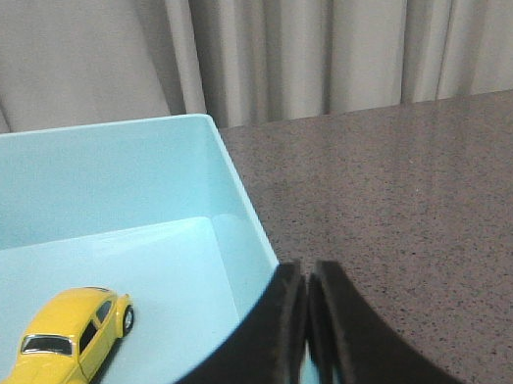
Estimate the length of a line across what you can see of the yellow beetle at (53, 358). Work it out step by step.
True size ≈ 4.4 cm
Opposite edges: (21, 341), (91, 379)
Apparent size = √((91 − 21)² + (379 − 341)²) = 80 px
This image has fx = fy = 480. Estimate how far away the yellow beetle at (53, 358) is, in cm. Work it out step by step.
Distance from the camera = focal length × true size ÷ apparent size = 480 × 4.4 ÷ 80 = 26.4 cm
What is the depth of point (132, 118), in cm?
61.8
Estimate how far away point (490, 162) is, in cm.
56.4
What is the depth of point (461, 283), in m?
0.371
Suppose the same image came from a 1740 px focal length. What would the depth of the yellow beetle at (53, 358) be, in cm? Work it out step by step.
Distance from the camera = focal length × true size ÷ apparent size = 1740 × 4.4 ÷ 80 = 95.7 cm
